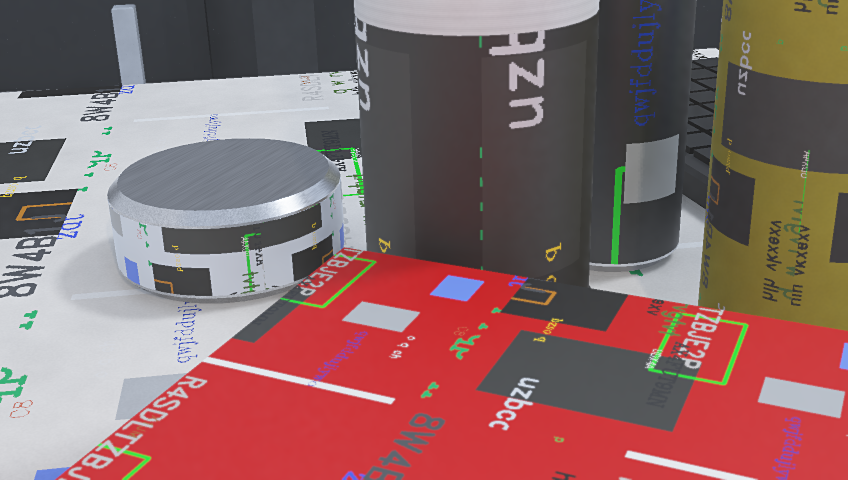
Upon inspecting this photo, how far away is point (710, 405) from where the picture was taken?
195mm

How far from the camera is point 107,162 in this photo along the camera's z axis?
0.519 metres

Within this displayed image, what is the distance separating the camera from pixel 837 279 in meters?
0.282

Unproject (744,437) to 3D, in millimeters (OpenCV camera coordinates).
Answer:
(55, 34, 185)

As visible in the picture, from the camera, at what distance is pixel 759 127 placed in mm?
278

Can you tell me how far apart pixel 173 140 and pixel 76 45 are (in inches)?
115.52

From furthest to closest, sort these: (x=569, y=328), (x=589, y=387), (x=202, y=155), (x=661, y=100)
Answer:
(x=202, y=155)
(x=661, y=100)
(x=569, y=328)
(x=589, y=387)

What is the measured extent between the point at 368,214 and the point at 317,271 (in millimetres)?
33

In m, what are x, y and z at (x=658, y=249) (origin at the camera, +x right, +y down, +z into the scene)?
(0.084, 0.003, 0.390)

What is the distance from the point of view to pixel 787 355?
21.0 cm

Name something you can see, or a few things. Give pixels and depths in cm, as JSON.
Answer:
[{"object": "can", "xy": [226, 219], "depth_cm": 36.3}]

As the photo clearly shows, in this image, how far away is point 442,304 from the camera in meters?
0.234

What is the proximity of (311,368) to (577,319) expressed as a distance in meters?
0.057

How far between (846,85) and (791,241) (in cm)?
4.3

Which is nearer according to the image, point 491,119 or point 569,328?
point 569,328

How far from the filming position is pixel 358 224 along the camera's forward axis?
440 millimetres

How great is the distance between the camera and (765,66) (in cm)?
27.1
